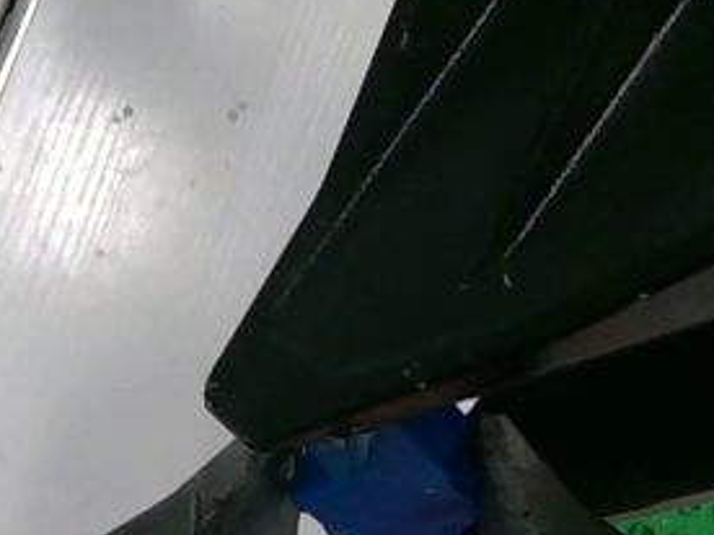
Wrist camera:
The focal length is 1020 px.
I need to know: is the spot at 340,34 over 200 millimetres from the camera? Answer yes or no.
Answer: Yes.
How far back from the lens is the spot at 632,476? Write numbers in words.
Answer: One hundred forty-four millimetres.
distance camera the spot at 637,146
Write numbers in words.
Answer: Ninety-eight millimetres.
